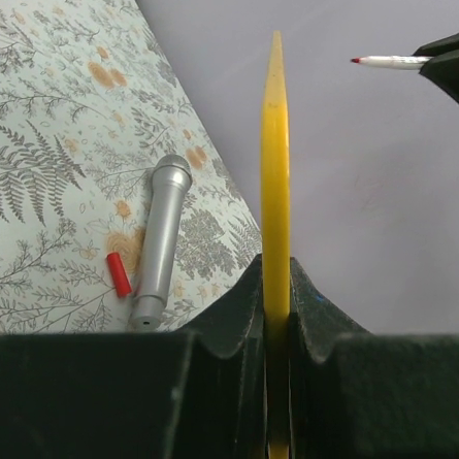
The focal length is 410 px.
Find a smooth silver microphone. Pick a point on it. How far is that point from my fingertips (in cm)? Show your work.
Where the fingertips would meet: pixel (278, 264), depth ≈ 14.9 cm
Smooth silver microphone: pixel (171, 174), depth ≈ 48.2 cm
Forward = object depth - fingertip depth = 48.2 - 14.9 = 33.3 cm
Right of the fingertips ≈ -13.0 cm
Down from the fingertips ≈ -6.6 cm
Distance = sqrt(forward^2 + right^2 + down^2) = sqrt(33.3^2 + (-13.0)^2 + (-6.6)^2) = 36.4 cm
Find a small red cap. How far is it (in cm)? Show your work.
Position in the image: (121, 283)
Edges: (112, 252), (125, 296)
Span in the image = sqrt((125 - 112)^2 + (296 - 252)^2) = 46 px
Physical span ≈ 4.3 cm
Distance = focal length * physical span / span in the image = 410 * 4.3 / 46 = 38.3 cm
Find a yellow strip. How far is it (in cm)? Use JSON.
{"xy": [274, 150], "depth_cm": 8.3}
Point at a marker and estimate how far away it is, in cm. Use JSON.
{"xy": [385, 62], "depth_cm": 30.4}
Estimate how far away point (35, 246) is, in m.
0.312
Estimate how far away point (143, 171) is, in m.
0.500
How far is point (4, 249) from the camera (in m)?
0.288
